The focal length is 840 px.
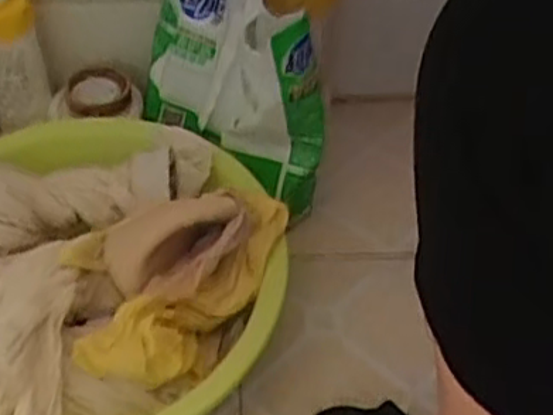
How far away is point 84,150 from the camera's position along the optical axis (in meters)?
0.81

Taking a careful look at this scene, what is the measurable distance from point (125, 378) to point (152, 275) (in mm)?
81

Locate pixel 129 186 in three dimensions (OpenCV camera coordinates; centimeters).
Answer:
(-13.8, -2.0, 78.1)

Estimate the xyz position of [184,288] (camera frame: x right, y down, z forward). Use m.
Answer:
(-0.072, 0.063, 0.660)

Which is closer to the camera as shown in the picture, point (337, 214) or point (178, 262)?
point (178, 262)

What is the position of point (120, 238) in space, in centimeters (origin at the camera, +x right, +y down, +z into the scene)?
(-12.8, 2.6, 68.6)

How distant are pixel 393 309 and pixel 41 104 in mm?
431

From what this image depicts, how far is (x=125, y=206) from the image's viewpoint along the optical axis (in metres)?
0.78

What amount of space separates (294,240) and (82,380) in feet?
0.97

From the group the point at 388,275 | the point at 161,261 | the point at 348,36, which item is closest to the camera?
the point at 161,261

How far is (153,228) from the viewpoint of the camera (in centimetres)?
67.1

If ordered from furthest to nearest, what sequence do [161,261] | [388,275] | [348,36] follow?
[348,36] → [388,275] → [161,261]

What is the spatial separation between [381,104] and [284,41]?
0.42 meters

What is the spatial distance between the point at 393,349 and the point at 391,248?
0.13m

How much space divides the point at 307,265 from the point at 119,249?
0.24 m

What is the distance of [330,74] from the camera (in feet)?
4.17

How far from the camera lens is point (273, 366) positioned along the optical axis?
0.75 m

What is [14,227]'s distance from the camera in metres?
0.73

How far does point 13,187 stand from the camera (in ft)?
2.43

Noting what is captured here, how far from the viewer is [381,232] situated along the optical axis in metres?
0.90

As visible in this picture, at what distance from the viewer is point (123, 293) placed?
0.67m

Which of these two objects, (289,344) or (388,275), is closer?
(289,344)
